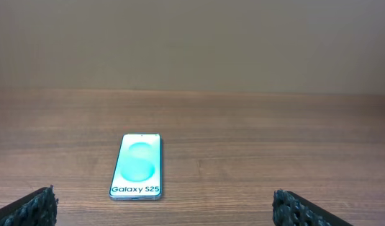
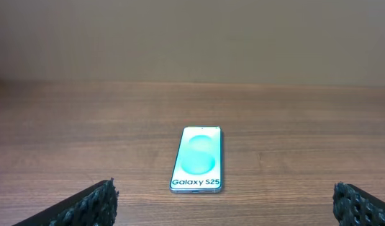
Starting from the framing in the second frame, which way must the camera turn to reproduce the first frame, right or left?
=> right
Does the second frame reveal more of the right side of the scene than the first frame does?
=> no
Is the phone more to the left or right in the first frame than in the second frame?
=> left
